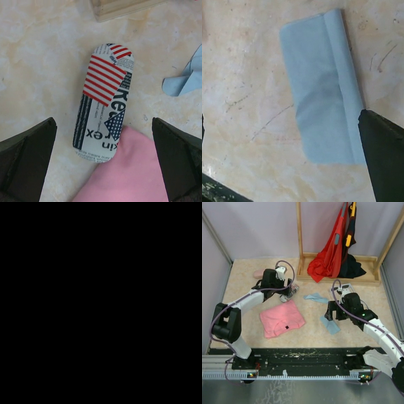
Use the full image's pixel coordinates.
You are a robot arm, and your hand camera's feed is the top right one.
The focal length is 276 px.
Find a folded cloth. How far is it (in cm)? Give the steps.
Pixel: (325, 92)
Opposite edges: (310, 17), (340, 164)
Span in the image = sqrt((340 - 310)^2 + (164 - 17)^2) = 150 px
Physical span: about 13.8 cm
Distance = focal length * physical span / span in the image = 276 * 13.8 / 150 = 25.4 cm
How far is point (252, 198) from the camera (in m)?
0.293
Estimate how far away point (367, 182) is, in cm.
24.8
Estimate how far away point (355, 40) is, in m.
0.238
